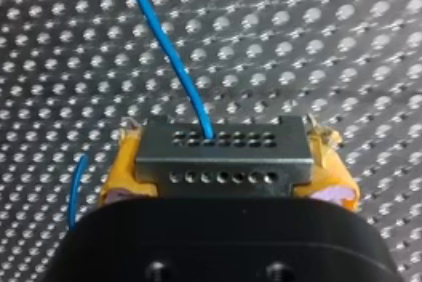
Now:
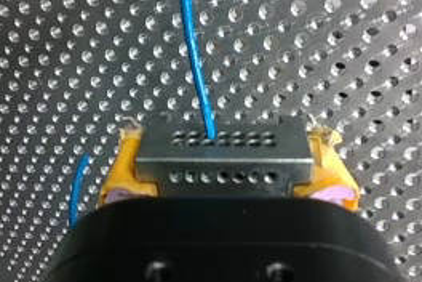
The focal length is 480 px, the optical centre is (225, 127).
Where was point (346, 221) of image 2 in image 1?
on the gripper
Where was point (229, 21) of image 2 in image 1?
[49, 143]
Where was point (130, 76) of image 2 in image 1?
out of view
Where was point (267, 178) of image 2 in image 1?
moved
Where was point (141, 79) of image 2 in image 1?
out of view
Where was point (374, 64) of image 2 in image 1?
hidden
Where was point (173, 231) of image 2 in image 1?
on the gripper
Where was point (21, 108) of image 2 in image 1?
out of view
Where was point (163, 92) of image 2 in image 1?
[7, 190]
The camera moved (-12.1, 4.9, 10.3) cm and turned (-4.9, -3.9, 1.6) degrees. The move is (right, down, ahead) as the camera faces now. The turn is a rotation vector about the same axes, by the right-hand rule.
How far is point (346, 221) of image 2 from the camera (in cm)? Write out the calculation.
In image 1: it moves with the camera, so can't triangulate
Depth ≈ 8.6 cm
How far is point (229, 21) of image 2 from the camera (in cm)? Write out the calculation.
In image 1: (49, 143)
Lens distortion: small
Corrected for the turn = (49, 143) rotated by (4.9, 3.9, -1.6) degrees = (85, 106)
Shift in x = 85 − 229 = -144 px
Pixels from centre = 85 − 225 = -140 px
Depth = (focal length × move right − pixels from centre × move ahead) ÷ shift = (480 × (-12.1) − (-140) × 10.3) ÷ (-144) = (-5808 − (-1442)) ÷ (-144) = -4366 ÷ (-144) = 30.3 cm
